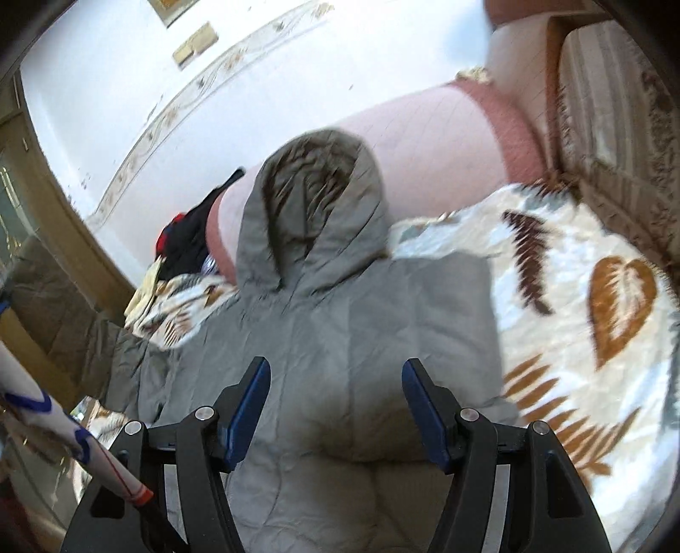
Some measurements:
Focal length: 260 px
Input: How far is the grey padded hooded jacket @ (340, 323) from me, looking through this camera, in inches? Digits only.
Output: 11.0
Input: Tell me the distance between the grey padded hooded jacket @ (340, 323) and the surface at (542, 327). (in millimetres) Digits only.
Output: 214
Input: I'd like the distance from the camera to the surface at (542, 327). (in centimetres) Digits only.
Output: 19.5
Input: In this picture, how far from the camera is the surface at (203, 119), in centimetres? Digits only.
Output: 61.8
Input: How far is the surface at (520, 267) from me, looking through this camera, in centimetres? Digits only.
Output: 25.4
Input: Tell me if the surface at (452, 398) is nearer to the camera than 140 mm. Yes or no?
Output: yes
